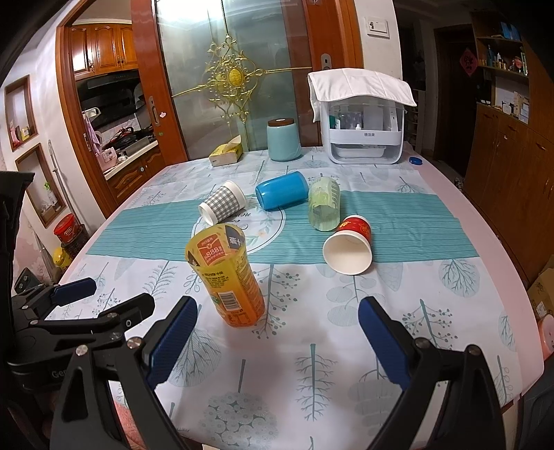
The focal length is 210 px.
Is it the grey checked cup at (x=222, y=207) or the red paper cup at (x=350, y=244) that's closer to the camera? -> the red paper cup
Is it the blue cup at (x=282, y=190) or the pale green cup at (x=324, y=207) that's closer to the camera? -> the pale green cup
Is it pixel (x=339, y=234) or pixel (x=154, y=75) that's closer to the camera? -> pixel (x=339, y=234)
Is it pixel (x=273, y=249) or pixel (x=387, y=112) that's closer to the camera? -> pixel (x=273, y=249)
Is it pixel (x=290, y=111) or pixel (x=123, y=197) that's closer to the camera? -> pixel (x=290, y=111)
